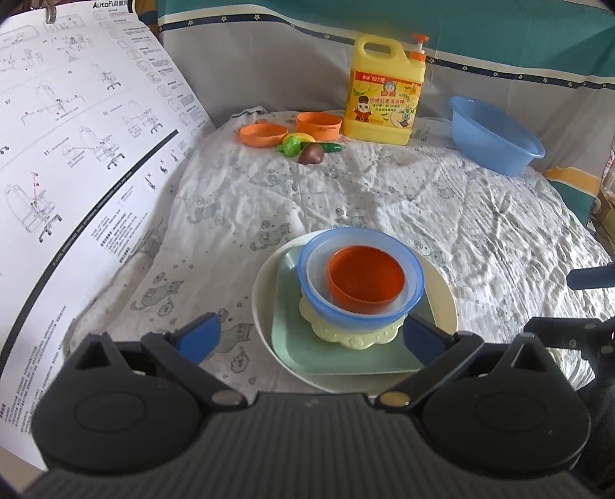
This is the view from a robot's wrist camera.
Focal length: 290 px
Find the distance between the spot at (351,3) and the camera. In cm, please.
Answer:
48.9 centimetres
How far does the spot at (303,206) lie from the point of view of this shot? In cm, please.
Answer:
37.5 centimetres
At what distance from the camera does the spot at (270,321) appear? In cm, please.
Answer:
23.3 centimetres
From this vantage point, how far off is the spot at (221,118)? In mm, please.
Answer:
679 millimetres
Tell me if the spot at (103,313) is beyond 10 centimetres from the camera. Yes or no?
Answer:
yes
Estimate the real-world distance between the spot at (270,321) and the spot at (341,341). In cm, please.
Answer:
6.2 centimetres
